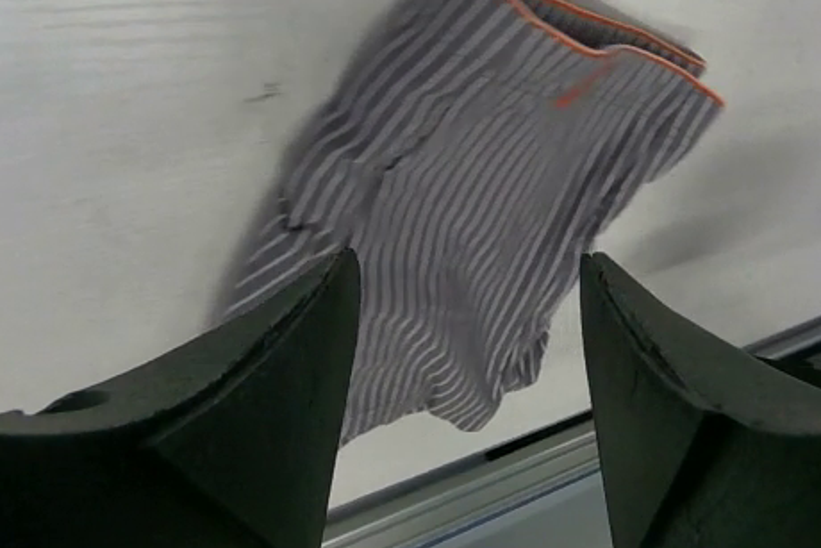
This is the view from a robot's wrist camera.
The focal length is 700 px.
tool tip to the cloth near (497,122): 14.0 cm
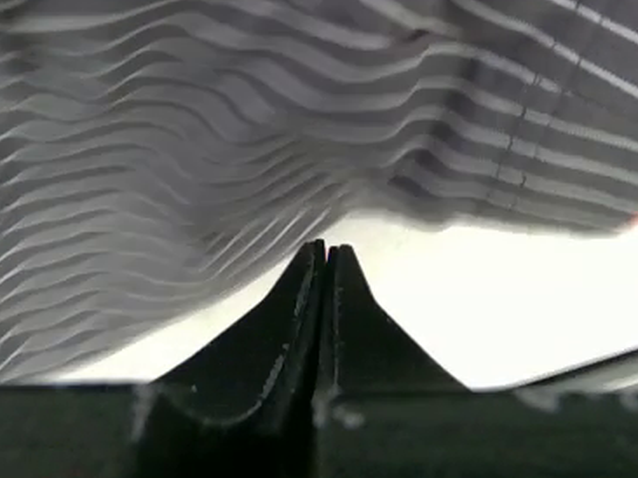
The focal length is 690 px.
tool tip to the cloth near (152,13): 6.2 cm
